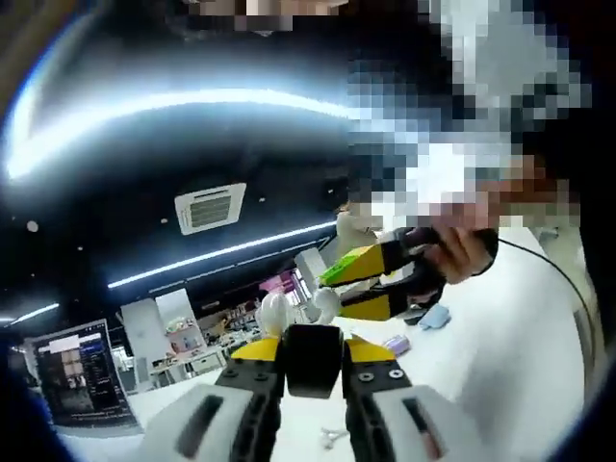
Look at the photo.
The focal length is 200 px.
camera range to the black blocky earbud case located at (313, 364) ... 0.09 m
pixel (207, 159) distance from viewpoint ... 1.86 m
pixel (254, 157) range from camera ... 2.24 m
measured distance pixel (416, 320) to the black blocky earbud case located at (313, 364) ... 0.35 m
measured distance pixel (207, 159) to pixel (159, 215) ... 1.04 m
